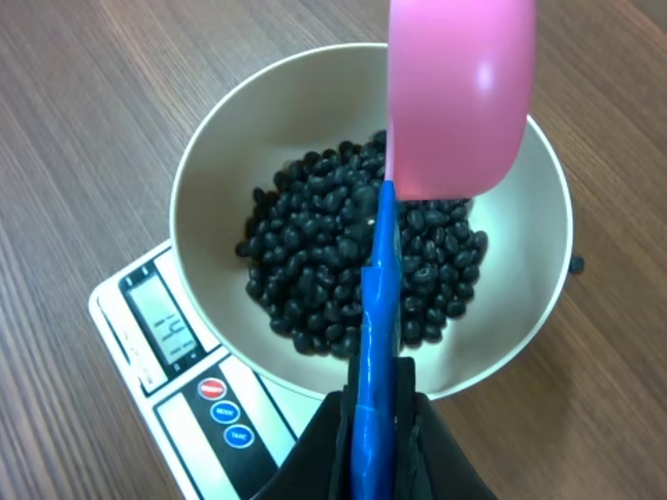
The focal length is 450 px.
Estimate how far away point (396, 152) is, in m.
0.131
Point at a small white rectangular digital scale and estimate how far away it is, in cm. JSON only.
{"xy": [227, 421], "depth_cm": 23.2}
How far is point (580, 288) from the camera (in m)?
0.288
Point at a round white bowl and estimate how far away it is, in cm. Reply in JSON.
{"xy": [307, 104], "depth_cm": 23.5}
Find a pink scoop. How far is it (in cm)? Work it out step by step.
Position in the image: (462, 40)
Opposite edges: (389, 100), (528, 100)
Size in pixels = 528 - 389 = 139 px
Physical size ≈ 3.9 cm
Depth = focal length * physical size / size in pixels = 450 * 3.9 / 139 = 12.6 cm
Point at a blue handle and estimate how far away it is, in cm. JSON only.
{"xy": [373, 464], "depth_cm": 7.3}
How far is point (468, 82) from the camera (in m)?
0.121
